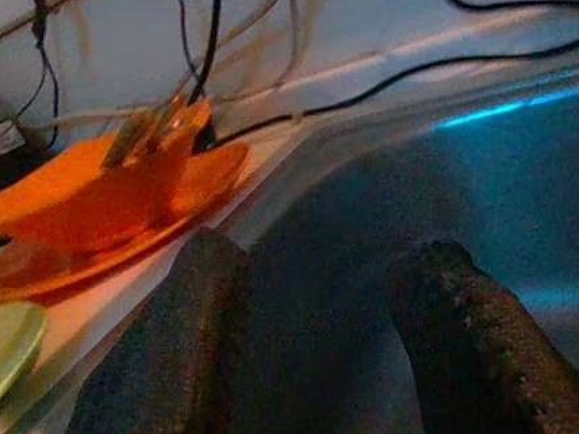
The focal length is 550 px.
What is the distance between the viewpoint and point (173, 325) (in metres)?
0.070

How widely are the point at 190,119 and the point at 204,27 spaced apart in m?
0.181

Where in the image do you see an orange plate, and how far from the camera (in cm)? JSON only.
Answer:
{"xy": [211, 177], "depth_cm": 39.6}

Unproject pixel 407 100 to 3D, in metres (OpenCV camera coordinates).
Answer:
(0.095, -0.094, 0.437)

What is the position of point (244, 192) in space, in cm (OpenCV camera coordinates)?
(-3.3, -1.7, 39.1)

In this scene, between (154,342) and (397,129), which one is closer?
(154,342)

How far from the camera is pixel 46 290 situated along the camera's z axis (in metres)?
0.338

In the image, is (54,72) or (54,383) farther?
(54,72)

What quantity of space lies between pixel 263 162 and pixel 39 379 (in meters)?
0.244

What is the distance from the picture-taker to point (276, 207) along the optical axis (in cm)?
35.5

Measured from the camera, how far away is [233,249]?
0.305ft

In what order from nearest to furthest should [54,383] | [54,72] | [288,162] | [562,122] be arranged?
[54,383] → [562,122] → [288,162] → [54,72]

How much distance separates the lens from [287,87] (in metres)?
0.519

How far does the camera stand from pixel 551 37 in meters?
0.401

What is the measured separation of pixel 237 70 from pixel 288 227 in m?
0.243

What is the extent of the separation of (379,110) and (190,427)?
407 millimetres

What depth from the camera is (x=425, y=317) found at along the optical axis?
0.285 ft

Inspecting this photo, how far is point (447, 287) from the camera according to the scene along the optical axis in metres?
0.081
